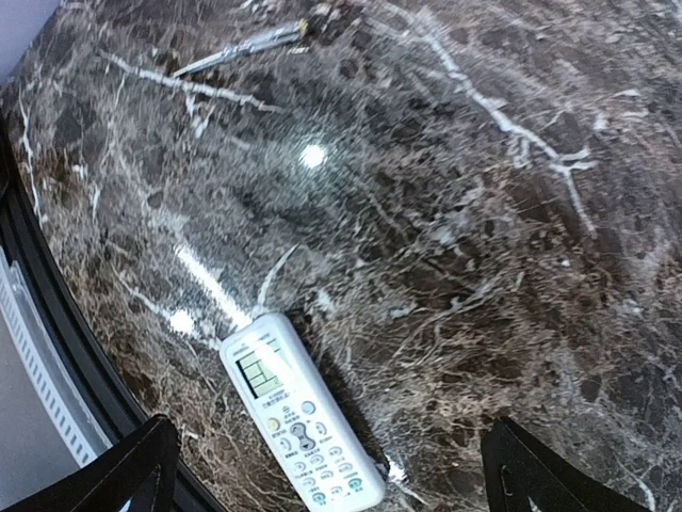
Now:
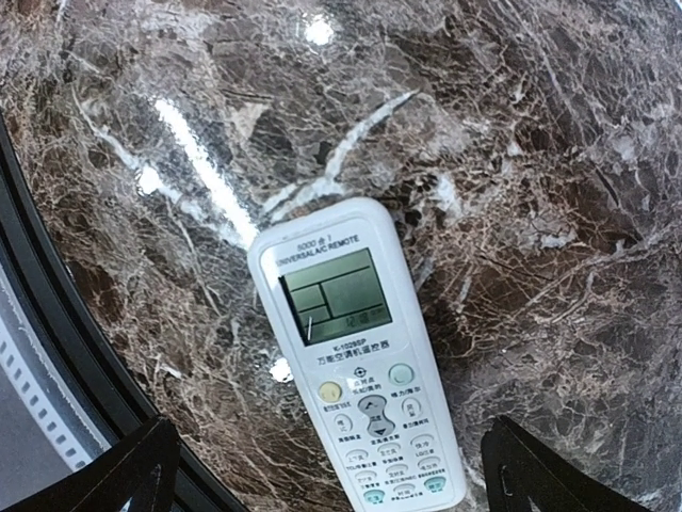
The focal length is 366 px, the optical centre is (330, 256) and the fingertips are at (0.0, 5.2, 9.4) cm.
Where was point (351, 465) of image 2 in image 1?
[297, 474]
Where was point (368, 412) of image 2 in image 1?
[296, 434]
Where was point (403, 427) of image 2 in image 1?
[320, 442]
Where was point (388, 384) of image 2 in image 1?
[303, 415]
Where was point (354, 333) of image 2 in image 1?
[278, 387]
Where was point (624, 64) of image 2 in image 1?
[432, 176]
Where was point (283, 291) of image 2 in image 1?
[239, 369]
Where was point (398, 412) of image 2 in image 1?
[314, 432]
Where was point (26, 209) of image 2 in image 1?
[89, 342]
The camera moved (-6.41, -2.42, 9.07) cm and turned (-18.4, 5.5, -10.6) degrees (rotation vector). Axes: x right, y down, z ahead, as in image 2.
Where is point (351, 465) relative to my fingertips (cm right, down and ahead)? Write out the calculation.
Match in image 1: (297, 474)
Lens distortion: too large to triangulate
Estimated depth ≈ 12.5 cm
Right of the camera ≈ 0.8 cm
Down from the camera ≈ 8.0 cm
Offset = (right, down, depth) − fingertips = (0.8, 8.0, 12.5) − (0.0, 5.2, 9.4) = (0.8, 2.8, 3.1) cm
Is that point where the fingertips would close? no
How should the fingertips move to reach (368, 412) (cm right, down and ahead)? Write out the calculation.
Match in image 1: (296, 434)
Lens distortion: too large to triangulate
Estimated depth ≈ 11.7 cm
Right of the camera ≈ 1.3 cm
Down from the camera ≈ 5.3 cm
Offset = (right, down, depth) − fingertips = (1.3, 5.3, 11.7) − (0.0, 5.2, 9.4) = (1.3, 0.1, 2.3) cm
Is that point where the fingertips would close? no
